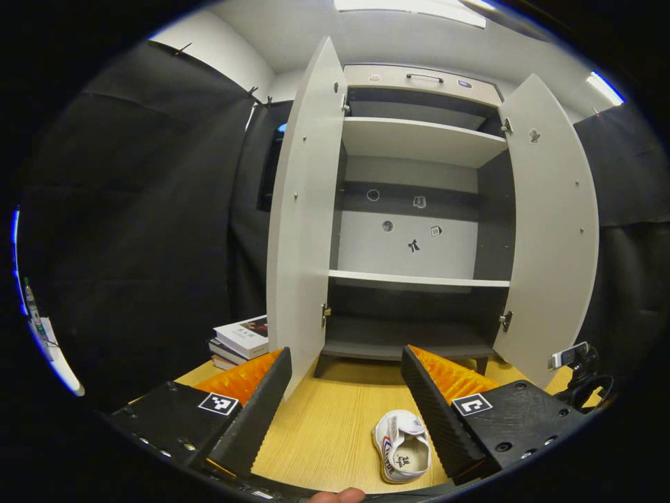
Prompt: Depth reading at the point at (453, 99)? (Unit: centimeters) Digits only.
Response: 40.6

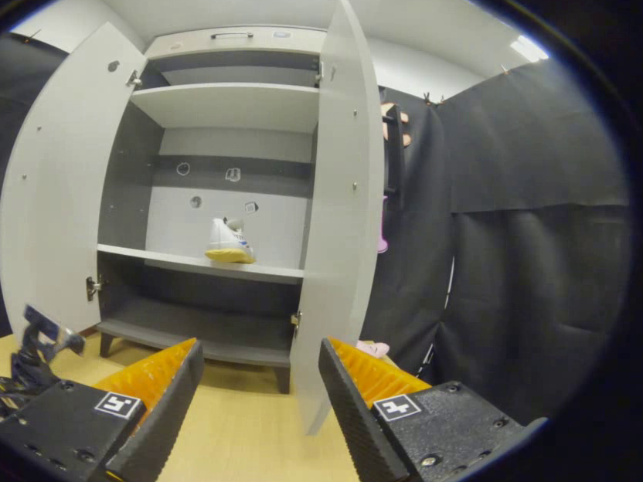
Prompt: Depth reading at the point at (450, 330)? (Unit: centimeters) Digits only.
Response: 106.7

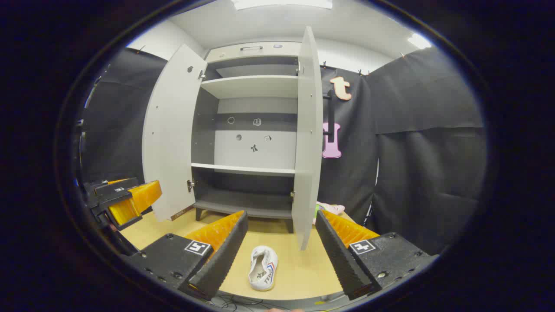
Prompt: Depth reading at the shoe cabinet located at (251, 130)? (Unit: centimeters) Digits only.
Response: 83.7

